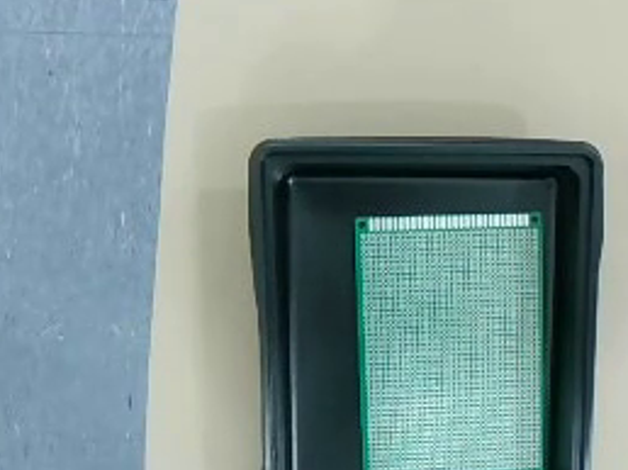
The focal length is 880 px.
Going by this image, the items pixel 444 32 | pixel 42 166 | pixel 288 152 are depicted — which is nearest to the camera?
pixel 288 152

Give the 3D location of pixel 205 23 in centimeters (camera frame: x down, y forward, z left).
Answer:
(-9.0, 36.4, 4.6)

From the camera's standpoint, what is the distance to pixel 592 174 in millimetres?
332

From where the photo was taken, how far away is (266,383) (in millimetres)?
335

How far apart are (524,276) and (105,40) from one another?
3.253ft

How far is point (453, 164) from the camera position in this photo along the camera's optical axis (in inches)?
13.35

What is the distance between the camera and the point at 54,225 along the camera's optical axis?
1.241m

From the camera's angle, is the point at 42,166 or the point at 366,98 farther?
the point at 42,166

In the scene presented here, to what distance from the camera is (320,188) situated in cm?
36.4

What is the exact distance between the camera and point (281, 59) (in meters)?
0.364

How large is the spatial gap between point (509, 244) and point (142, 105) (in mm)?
944

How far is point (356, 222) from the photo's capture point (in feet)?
1.195

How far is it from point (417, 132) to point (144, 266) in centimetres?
92.6

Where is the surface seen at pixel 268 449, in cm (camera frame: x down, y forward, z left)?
(8.3, 33.6, 1.8)

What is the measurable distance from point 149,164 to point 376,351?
0.916m

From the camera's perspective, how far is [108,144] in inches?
48.55

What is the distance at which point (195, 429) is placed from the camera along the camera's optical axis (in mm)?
372

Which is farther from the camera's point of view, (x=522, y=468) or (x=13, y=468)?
(x=13, y=468)

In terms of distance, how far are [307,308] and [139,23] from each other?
95.2 centimetres

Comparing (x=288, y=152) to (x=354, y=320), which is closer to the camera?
(x=288, y=152)

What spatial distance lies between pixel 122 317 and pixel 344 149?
0.967 m

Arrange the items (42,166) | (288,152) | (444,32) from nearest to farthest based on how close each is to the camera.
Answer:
(288,152)
(444,32)
(42,166)

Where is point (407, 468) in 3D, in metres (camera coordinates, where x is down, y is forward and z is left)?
(0.101, 0.370, -0.040)
